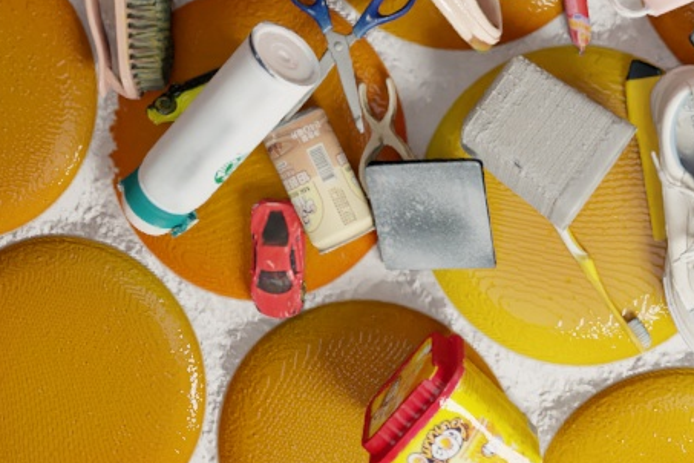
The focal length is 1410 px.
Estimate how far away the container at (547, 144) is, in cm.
113.3
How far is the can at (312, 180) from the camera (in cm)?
119.5
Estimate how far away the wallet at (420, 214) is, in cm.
117.1
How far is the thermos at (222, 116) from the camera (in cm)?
117.6
